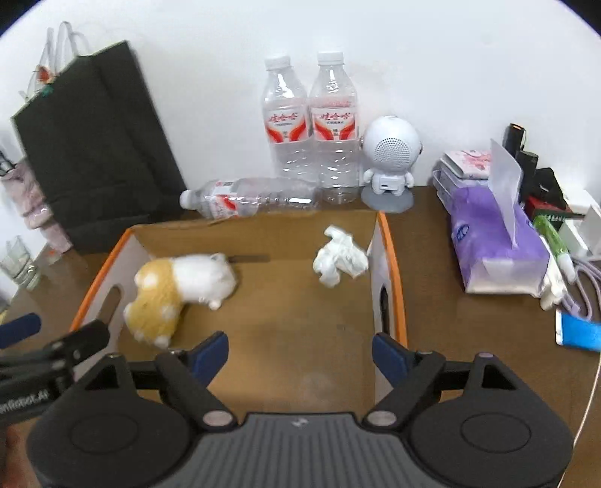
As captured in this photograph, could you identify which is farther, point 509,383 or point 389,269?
point 389,269

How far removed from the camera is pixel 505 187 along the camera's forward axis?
232mm

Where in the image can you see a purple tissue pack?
(495, 240)

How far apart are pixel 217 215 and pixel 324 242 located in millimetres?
170

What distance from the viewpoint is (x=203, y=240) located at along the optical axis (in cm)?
33.9

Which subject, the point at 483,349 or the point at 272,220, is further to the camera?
the point at 272,220

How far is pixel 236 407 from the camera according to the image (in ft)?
0.775

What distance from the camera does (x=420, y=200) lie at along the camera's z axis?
40.8cm

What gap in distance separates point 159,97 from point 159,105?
0.050ft

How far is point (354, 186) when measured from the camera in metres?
0.407

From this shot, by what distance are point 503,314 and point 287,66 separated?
0.399 meters

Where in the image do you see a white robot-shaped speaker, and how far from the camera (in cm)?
(390, 161), 34.2 cm

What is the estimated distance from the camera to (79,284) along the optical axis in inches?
15.22

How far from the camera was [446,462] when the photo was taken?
39mm

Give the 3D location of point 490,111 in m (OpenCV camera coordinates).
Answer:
(0.297, -0.251, 0.311)

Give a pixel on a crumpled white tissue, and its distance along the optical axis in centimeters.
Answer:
[338,257], 30.2 centimeters

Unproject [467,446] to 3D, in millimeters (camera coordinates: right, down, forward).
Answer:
(34, 36, 41)

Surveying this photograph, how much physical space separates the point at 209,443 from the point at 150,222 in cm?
41.0

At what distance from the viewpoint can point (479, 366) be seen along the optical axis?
0.244ft

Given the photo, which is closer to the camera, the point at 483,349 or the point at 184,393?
the point at 184,393
